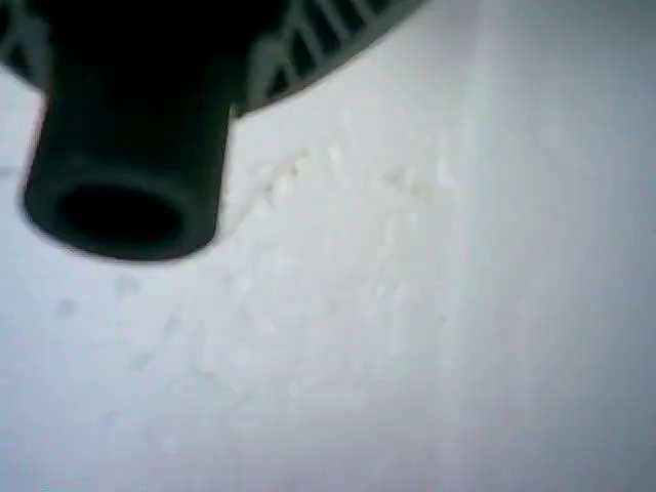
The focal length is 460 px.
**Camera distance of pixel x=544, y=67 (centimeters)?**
22.5 cm

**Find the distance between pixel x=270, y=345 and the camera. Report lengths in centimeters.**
24.7 cm

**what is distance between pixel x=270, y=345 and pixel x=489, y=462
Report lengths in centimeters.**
14.4 cm

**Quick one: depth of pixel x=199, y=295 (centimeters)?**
23.9 cm

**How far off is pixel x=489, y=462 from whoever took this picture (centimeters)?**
26.7 cm

